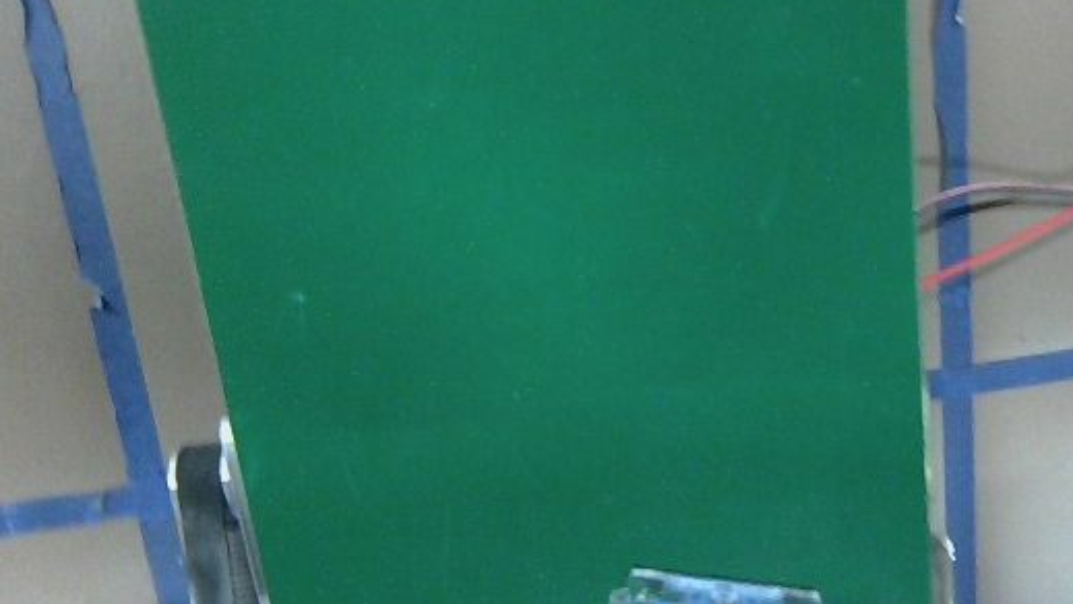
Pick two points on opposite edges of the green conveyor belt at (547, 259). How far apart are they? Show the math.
Real span ≈ 14.7 cm
Edges: (214, 333), (908, 180)
Span in pixels = √((908 − 214)² + (333 − 180)²) = 711 px
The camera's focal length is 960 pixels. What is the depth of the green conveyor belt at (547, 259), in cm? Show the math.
Distance from the camera = focal length × real span ÷ span in pixels = 960 × 14.7 ÷ 711 = 19.8 cm
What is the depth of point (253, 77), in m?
0.183
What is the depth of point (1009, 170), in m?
0.281
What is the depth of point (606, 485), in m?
0.213
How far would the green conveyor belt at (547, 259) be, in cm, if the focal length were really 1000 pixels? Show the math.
Distance from the camera = focal length × real span ÷ span in pixels = 1000 × 14.7 ÷ 711 = 20.7 cm
